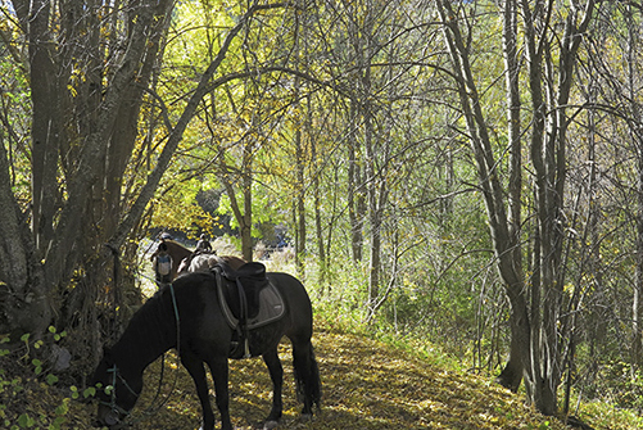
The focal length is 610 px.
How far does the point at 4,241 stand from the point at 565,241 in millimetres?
5496

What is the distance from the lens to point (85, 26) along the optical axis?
5.81 metres

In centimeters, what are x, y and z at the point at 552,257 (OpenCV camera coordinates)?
(232, 43, 608)

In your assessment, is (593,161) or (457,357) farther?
(457,357)

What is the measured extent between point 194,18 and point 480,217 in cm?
823

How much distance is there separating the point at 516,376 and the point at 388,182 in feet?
10.9

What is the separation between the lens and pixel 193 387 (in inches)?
262

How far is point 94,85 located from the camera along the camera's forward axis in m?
6.02

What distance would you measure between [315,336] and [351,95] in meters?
5.78

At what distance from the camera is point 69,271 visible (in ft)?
18.3

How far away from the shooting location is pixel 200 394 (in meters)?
5.30

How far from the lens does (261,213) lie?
71.6 ft

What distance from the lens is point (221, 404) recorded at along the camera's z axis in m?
5.20

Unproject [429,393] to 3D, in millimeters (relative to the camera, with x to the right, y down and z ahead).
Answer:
(1247, 2062, 7034)

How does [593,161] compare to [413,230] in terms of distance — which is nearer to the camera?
[593,161]

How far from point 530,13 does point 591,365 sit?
4.11 metres

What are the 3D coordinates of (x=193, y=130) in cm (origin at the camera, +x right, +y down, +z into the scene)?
(-228, -151, 1104)

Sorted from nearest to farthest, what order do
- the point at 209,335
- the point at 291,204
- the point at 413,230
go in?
1. the point at 209,335
2. the point at 413,230
3. the point at 291,204

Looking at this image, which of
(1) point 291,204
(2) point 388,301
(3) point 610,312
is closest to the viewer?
(3) point 610,312

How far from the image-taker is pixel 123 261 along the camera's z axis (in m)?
7.05

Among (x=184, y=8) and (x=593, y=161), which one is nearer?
(x=593, y=161)

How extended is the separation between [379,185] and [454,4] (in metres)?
2.76

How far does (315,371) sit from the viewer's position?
5.97 m
